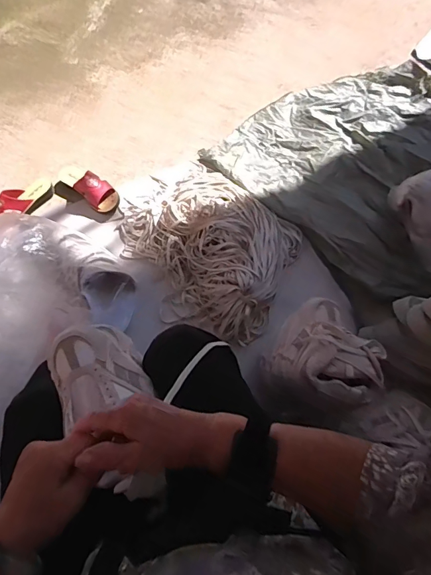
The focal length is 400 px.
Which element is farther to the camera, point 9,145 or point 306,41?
point 306,41

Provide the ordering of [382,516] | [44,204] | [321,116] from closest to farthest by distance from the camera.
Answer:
[382,516], [44,204], [321,116]

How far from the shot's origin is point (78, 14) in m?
1.57

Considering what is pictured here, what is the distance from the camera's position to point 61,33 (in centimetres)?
152.5

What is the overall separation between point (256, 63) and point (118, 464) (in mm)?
1461

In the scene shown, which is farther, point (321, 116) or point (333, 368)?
point (321, 116)

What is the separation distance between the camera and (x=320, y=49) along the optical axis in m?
1.41

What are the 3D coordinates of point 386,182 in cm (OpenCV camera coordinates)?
(47.1, -29.2, 110.6)

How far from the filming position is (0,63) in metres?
1.46

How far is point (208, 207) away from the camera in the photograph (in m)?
1.01

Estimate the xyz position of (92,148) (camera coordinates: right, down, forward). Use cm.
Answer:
(-40.3, -45.7, 124.7)

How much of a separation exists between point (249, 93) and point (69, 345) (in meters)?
1.14

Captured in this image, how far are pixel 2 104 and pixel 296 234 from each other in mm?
1141

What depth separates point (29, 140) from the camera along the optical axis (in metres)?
1.27

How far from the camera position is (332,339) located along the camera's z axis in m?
0.66

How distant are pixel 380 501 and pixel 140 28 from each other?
175.8 centimetres

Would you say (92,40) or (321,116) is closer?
(321,116)

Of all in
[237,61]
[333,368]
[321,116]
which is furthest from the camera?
[237,61]

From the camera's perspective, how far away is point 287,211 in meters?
1.09

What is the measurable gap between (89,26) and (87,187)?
92.0cm

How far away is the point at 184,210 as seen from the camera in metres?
1.03

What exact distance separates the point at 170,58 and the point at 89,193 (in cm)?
71.9

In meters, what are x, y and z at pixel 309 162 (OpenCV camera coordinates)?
(0.278, -0.376, 1.177)
